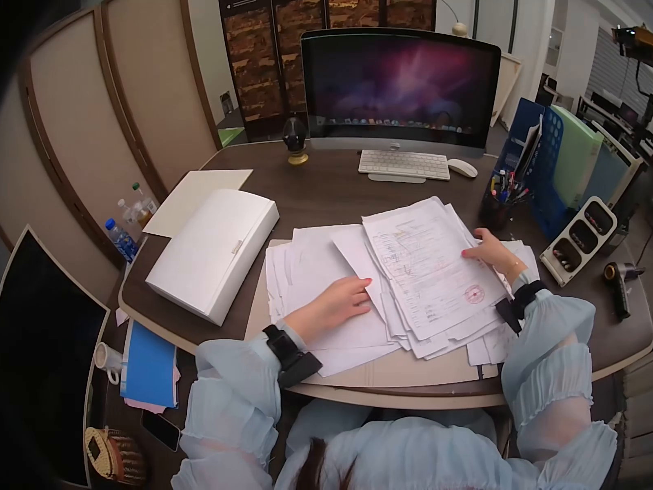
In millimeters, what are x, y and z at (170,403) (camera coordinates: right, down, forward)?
(-404, 386, 438)

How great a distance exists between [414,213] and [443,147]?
376 millimetres

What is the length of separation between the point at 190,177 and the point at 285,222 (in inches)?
20.77

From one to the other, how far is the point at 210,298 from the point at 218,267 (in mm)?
70

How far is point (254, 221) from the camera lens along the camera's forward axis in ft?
1.83

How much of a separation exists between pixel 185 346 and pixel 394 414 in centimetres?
49.4

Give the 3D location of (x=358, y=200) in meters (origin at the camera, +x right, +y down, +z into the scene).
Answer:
(0.082, -0.116, 0.648)

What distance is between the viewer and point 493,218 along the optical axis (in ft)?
1.71

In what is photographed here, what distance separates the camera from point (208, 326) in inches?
18.33

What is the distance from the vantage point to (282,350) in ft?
1.13

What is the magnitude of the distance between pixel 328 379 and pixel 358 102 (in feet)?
4.25

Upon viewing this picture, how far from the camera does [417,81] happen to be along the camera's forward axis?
503 millimetres

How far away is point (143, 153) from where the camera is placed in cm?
96.0

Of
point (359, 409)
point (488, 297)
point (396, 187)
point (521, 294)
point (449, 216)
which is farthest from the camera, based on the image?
point (396, 187)

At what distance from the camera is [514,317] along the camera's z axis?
330 millimetres

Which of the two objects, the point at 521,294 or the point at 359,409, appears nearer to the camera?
the point at 521,294

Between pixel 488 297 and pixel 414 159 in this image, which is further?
pixel 414 159

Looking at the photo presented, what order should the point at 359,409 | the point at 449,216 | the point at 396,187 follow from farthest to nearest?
1. the point at 396,187
2. the point at 449,216
3. the point at 359,409

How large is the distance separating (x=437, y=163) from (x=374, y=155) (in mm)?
201

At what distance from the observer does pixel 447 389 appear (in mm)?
343

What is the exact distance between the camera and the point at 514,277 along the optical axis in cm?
35.2

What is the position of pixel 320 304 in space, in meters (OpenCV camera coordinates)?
(-0.010, 0.091, 0.379)

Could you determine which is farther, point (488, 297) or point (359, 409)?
point (359, 409)
